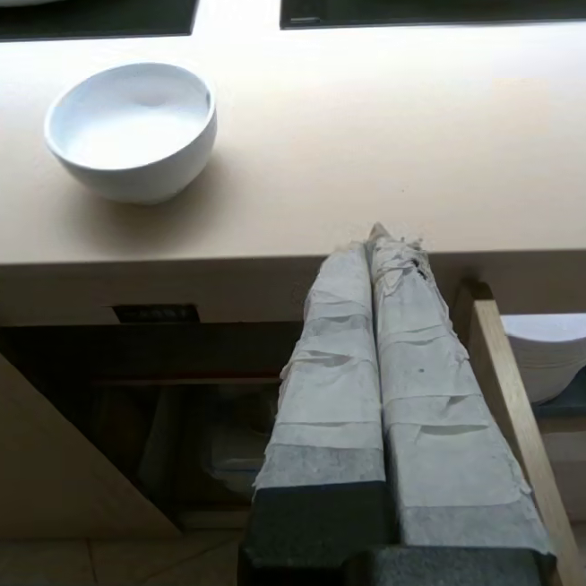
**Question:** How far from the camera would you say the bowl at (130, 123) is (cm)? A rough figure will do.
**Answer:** Close to 42 centimetres.

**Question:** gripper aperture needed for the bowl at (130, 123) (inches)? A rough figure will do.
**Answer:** 4 inches wide.

